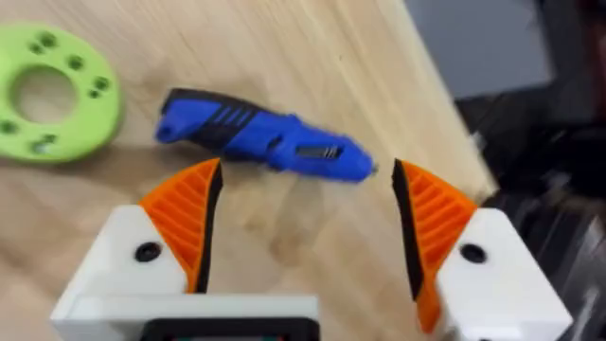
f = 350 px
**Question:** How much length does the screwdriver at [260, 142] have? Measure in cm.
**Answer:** 20.6 cm

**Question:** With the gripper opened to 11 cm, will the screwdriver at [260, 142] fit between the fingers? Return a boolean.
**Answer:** true

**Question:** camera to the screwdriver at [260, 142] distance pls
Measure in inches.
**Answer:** 11.6 in

